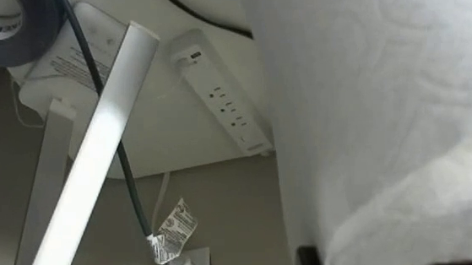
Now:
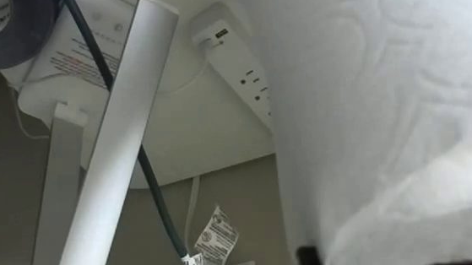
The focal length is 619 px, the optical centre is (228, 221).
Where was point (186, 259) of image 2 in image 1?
[150, 238]
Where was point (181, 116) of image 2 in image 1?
[158, 119]
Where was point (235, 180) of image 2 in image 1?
[199, 178]
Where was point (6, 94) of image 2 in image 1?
[3, 84]
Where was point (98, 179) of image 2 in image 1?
[83, 164]
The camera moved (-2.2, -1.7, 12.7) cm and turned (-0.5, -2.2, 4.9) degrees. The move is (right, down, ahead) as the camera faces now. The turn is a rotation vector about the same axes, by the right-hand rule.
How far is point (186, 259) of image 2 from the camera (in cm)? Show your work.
Same point in image 1: (150, 238)
Lens distortion: small
With the camera's turn undone = (150, 238) rotated by (0.5, 2.2, -4.9) degrees = (176, 238)
Shift in y = 238 − 259 = -21 px
Pixels from centre = 238 − 221 = 17 px
Depth = (focal length × move down − pixels from centre × move ahead) ÷ shift = (619 × (-1.7) − 17 × 12.7) ÷ (-21) = (-1052.3 − 215.9) ÷ (-21) = -1268.2 ÷ (-21) = 60.4 cm
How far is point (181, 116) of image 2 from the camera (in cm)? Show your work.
Same point in image 1: (158, 119)
Lens distortion: small
With the camera's turn undone = (158, 119) rotated by (0.5, 2.2, -4.9) degrees = (173, 119)
Shift in x = 173 − 181 = -8 px, too small to triangulate
Depth ≈ 71.8 cm
